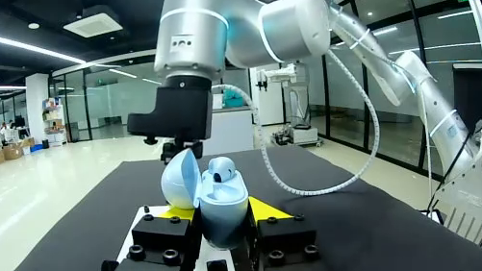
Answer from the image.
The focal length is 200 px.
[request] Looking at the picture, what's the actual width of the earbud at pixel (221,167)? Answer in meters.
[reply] 0.015 m
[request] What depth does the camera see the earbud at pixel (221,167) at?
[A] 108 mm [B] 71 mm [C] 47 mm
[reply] A
